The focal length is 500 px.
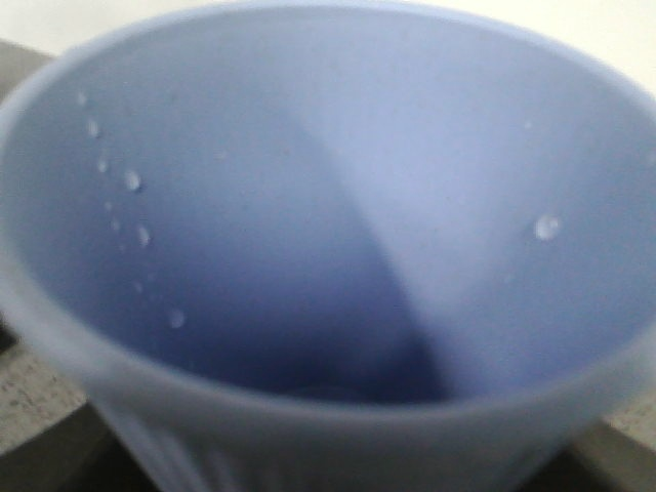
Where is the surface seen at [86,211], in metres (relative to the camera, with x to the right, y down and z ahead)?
(-0.035, -0.003, 0.075)

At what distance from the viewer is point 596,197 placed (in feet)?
0.236

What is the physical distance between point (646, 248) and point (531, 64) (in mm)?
34

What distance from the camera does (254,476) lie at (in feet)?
0.191

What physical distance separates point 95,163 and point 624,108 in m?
0.074

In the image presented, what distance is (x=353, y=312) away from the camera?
0.389ft

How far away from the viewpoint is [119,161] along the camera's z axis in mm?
79

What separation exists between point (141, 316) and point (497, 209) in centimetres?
6.6

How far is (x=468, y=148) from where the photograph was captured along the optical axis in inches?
3.51

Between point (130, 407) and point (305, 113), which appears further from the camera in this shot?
point (305, 113)

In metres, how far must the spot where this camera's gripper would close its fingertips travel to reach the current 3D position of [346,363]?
0.007

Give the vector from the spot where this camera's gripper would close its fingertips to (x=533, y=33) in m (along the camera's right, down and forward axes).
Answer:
(0.126, -0.156, 0.198)

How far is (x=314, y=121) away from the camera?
9.4 centimetres

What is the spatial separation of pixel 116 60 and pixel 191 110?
13mm

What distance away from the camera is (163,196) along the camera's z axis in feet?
0.284

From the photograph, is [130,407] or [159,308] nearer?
[130,407]

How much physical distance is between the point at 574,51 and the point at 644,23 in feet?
0.129

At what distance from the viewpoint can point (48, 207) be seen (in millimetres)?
68

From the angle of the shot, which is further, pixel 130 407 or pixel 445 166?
pixel 445 166

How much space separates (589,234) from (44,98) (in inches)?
3.05

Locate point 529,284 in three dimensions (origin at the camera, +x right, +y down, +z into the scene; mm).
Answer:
(33, 8, 83)

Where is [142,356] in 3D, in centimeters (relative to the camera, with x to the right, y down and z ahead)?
(-3.1, 2.1, 8.6)

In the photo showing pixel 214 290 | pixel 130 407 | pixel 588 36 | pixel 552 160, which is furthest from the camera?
pixel 588 36

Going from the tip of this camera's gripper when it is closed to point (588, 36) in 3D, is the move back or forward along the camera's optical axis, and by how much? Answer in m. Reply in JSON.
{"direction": "forward", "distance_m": 0.199}

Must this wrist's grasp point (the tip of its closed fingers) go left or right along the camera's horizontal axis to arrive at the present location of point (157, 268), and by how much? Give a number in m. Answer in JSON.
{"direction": "left", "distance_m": 0.033}

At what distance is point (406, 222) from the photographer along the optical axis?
4.02 inches

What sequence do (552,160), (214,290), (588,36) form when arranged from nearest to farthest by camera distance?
(552,160)
(214,290)
(588,36)
